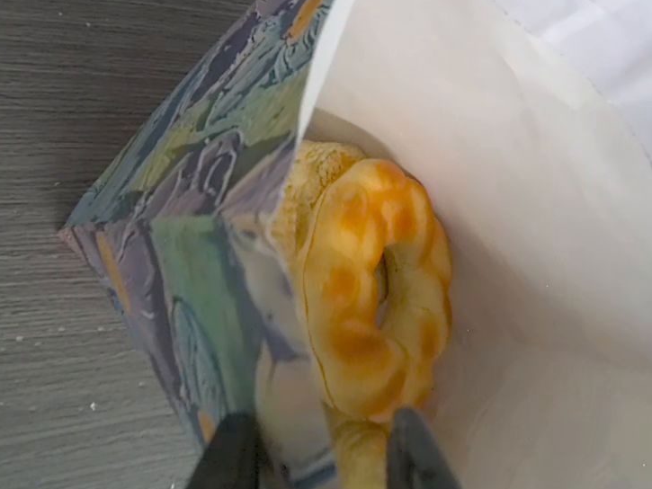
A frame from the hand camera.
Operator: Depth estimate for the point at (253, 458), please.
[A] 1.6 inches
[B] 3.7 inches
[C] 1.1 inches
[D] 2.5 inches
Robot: B
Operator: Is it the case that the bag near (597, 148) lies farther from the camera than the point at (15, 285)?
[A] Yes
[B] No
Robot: B
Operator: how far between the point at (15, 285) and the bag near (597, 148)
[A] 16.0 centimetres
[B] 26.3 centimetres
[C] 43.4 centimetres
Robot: B
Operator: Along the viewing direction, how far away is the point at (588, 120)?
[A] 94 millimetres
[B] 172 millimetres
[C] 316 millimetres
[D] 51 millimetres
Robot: B
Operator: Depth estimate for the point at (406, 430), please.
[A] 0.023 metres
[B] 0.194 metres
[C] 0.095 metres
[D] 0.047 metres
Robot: C
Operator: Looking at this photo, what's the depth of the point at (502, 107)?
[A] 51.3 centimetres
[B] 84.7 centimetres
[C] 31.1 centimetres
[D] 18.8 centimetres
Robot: D
